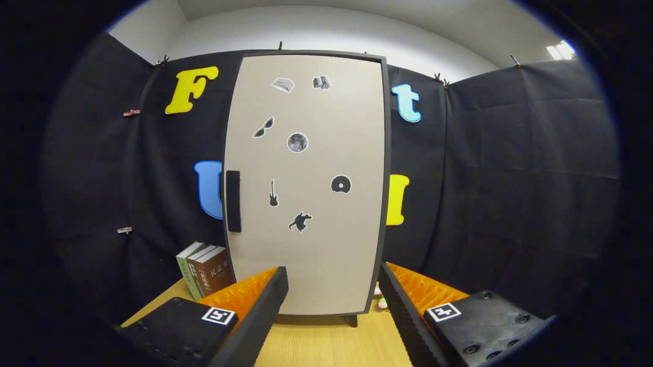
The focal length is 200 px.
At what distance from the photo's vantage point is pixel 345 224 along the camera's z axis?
1.393 ft

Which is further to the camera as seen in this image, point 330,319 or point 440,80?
point 440,80

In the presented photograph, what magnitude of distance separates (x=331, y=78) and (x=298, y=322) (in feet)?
2.702

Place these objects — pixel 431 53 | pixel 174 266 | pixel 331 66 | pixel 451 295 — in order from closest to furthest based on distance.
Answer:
pixel 451 295
pixel 331 66
pixel 174 266
pixel 431 53

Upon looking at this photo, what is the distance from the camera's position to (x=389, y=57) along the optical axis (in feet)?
3.296

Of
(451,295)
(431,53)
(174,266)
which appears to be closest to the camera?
(451,295)

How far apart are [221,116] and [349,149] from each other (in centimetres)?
74.5

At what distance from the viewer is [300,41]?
0.895 metres

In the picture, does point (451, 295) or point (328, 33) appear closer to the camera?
point (451, 295)

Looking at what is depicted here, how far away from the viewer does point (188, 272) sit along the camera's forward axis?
490 millimetres

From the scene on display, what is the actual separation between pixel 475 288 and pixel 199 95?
1899 millimetres

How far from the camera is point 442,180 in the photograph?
1.085 m

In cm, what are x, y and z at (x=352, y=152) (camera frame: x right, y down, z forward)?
(5.5, -7.5, 41.8)

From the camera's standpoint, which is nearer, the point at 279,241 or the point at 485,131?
the point at 279,241

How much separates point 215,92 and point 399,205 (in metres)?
1.212

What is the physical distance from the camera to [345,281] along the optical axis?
437 mm

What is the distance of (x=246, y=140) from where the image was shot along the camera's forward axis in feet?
1.322

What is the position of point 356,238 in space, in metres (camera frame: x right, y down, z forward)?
(0.067, 0.142, 0.428)

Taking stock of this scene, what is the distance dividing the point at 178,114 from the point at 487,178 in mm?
1647

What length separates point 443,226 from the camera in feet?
3.417

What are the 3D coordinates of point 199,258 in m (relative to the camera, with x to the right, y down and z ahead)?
(-0.404, 0.274, 0.501)

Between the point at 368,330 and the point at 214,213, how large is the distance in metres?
0.843

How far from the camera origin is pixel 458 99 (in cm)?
95.7
